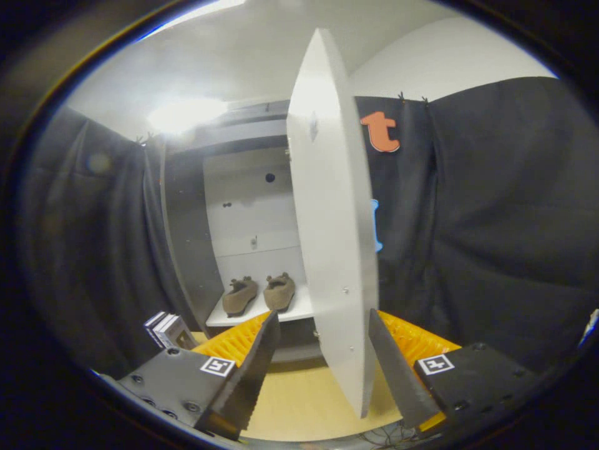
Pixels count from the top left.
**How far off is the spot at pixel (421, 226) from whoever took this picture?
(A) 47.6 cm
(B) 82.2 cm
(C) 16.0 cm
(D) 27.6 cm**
B

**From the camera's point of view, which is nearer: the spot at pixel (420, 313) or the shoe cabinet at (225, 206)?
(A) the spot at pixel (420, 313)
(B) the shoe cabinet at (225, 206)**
B

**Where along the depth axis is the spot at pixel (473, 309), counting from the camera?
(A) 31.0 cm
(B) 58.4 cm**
B

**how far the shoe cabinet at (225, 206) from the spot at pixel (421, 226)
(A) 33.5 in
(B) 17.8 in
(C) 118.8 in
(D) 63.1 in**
A

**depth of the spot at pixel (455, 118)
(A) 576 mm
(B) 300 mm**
A

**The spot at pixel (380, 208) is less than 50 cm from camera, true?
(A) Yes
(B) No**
B

